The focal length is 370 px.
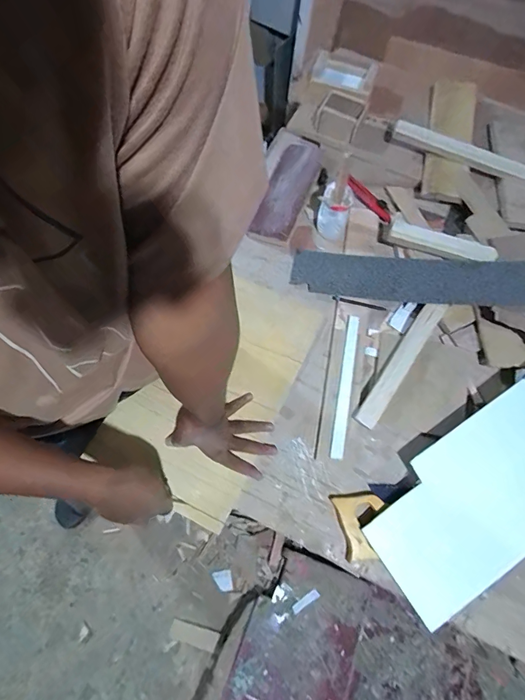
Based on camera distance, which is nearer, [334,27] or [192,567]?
[192,567]

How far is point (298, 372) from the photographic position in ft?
2.252

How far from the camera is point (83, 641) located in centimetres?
109.6

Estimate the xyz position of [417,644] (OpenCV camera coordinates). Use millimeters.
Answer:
(421, 801, 1021)

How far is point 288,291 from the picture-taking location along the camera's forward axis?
74.1cm

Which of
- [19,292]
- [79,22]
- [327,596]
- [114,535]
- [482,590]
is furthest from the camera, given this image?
[114,535]

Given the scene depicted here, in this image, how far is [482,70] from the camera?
118.9cm

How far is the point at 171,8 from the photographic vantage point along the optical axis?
0.465ft

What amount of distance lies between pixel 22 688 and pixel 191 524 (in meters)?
0.599

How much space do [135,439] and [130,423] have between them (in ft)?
0.100

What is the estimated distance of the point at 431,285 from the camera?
711mm

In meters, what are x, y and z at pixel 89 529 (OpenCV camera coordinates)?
(-0.552, 0.573, 1.196)

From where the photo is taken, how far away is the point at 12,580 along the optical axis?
3.763 feet

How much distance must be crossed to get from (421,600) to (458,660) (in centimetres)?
72.2

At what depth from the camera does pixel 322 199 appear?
2.336ft

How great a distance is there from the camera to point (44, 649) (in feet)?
3.538

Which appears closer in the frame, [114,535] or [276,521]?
[276,521]

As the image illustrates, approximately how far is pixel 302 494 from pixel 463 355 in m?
0.391

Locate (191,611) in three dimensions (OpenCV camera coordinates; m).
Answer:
(-0.214, 0.783, 1.121)

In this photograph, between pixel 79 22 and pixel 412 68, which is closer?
pixel 79 22

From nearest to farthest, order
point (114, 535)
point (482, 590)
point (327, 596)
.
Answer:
1. point (482, 590)
2. point (327, 596)
3. point (114, 535)

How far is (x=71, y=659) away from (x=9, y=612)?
9.23 inches

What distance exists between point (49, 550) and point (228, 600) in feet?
1.904
